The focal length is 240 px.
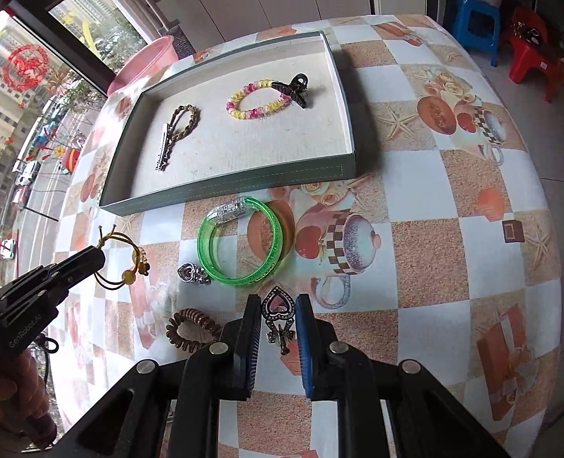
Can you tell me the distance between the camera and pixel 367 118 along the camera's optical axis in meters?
0.206

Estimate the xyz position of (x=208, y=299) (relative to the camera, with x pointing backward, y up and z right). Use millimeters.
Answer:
(-195, -61, -63)

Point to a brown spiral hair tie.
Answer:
(189, 331)

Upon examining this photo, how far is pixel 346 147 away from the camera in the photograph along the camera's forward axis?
0.657ft

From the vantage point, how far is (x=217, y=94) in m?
0.274

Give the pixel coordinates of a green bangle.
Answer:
(244, 280)

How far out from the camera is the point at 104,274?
244 millimetres

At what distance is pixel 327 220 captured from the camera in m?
0.188

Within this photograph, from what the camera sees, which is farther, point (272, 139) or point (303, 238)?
point (272, 139)

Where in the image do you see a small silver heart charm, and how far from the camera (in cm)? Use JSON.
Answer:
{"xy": [193, 272], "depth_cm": 20.1}

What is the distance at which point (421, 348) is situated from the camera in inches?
5.42

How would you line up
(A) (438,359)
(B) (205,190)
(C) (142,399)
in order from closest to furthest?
(C) (142,399)
(A) (438,359)
(B) (205,190)

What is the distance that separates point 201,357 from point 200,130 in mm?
259

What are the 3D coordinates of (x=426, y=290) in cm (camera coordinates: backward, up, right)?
(-15.0, -4.4, 10.7)

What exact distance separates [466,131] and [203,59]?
41.4cm

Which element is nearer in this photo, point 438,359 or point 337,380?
point 337,380

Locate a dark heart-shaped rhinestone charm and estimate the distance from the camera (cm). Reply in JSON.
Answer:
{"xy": [278, 302], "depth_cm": 12.5}

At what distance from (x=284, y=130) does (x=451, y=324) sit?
224 mm

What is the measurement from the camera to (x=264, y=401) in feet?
0.509

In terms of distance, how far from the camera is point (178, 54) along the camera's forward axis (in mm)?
966

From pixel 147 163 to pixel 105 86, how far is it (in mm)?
1052
